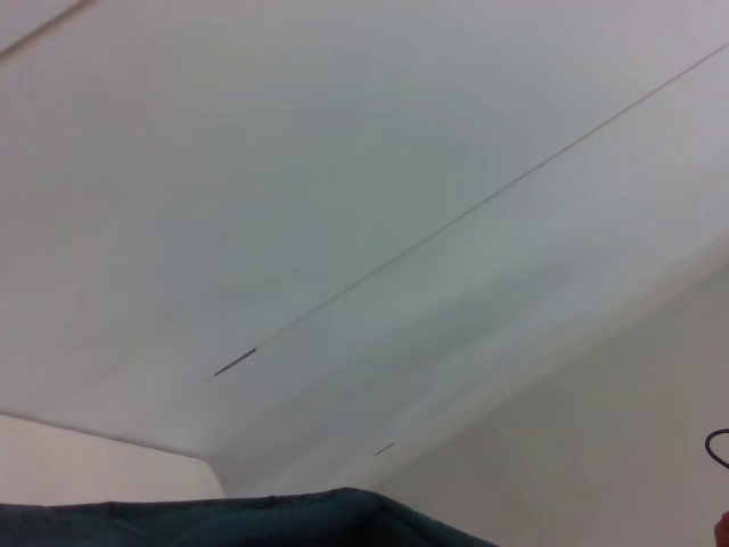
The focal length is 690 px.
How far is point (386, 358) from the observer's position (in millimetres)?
828

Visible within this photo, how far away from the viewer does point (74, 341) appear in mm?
467

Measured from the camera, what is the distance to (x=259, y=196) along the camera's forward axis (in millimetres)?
436

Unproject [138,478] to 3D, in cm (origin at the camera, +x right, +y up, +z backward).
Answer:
(-19.6, -18.1, -62.7)

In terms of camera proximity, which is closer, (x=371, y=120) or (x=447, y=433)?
(x=371, y=120)

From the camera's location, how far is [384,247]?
58.1 centimetres

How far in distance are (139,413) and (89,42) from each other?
1.295ft

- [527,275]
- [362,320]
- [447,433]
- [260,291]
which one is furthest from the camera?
[447,433]

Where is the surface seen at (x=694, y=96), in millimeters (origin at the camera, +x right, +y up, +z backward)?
(317, 170, -660)

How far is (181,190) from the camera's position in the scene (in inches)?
15.59

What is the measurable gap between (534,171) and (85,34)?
0.42 m

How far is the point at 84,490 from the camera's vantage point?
536mm

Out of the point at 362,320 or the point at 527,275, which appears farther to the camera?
the point at 527,275

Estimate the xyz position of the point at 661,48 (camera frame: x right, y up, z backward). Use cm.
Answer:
(23.8, 17.9, -54.9)

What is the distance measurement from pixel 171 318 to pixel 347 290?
16.9 centimetres

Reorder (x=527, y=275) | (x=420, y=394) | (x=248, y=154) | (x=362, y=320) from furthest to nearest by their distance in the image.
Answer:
1. (x=420, y=394)
2. (x=527, y=275)
3. (x=362, y=320)
4. (x=248, y=154)

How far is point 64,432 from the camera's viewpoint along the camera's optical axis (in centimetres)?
55.9

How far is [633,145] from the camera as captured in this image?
2.224ft

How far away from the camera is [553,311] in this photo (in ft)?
3.46

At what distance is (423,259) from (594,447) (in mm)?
1031

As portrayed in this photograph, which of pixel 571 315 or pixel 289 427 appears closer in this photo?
pixel 289 427

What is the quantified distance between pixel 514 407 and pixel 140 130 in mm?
1335

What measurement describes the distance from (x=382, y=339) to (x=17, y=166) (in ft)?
1.61
